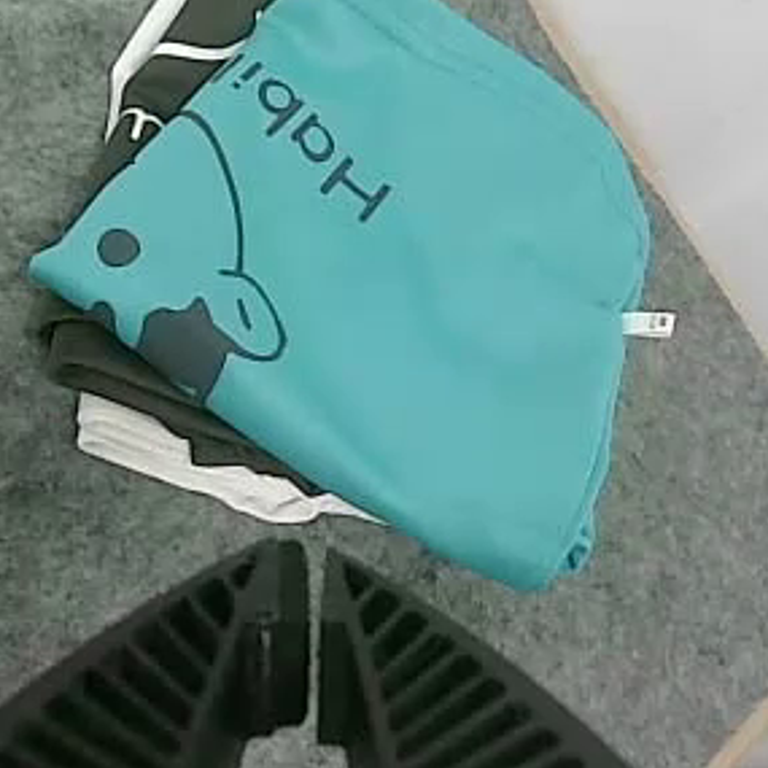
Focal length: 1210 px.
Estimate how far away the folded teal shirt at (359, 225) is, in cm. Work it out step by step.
Actual span: about 13.9 cm
Endpoints: (189, 103), (610, 407)
Span in the image = sqrt((610 - 189)^2 + (407 - 103)^2) = 519 px
Depth = focal length * actual span / span in the image = 1210 * 13.9 / 519 = 32.4 cm
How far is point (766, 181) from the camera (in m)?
0.504
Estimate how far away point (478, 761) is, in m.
0.096
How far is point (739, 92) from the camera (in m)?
0.495
